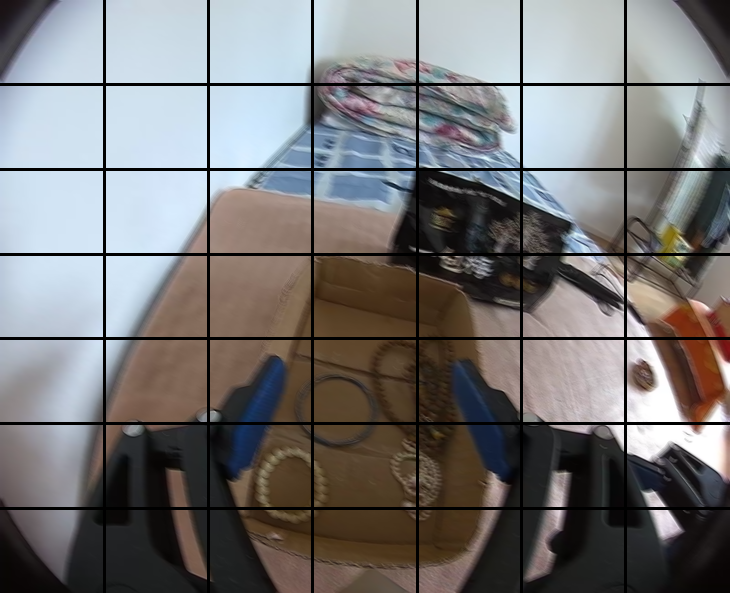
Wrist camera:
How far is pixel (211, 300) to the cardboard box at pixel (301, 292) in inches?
4.5 inches
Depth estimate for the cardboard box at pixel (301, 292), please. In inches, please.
10.8 inches
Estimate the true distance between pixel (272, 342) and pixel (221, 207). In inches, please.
11.5 inches
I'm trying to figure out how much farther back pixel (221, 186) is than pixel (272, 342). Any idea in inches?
8.3 inches
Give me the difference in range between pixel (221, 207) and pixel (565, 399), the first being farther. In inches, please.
4.6 inches
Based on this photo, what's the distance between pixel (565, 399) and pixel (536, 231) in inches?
8.8 inches
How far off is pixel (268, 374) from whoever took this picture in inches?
3.9 inches
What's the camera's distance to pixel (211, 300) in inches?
11.4 inches
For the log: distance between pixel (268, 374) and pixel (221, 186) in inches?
17.4 inches
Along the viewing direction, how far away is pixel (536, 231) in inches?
12.3 inches
